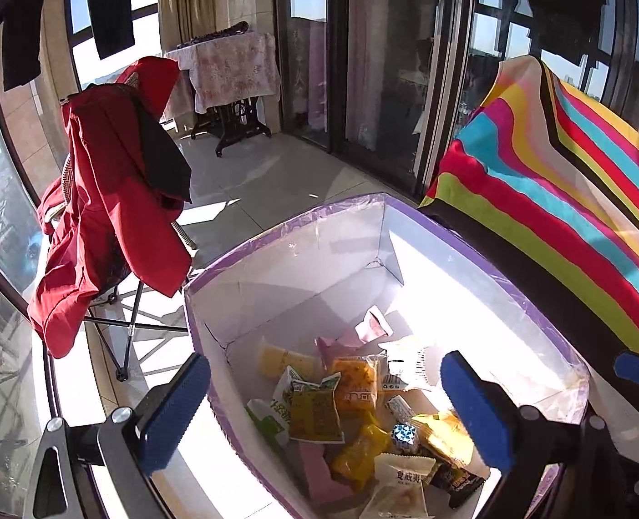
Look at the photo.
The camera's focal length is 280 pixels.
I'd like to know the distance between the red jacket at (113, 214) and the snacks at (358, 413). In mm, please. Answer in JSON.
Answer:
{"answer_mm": 449}
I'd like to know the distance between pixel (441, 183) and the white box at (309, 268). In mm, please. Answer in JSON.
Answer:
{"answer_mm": 179}
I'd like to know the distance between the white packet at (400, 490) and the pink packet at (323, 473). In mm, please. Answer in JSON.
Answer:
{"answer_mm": 71}
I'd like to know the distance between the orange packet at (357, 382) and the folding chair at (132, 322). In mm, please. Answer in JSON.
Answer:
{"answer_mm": 653}
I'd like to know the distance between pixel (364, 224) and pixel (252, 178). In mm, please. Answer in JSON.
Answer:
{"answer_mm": 1252}
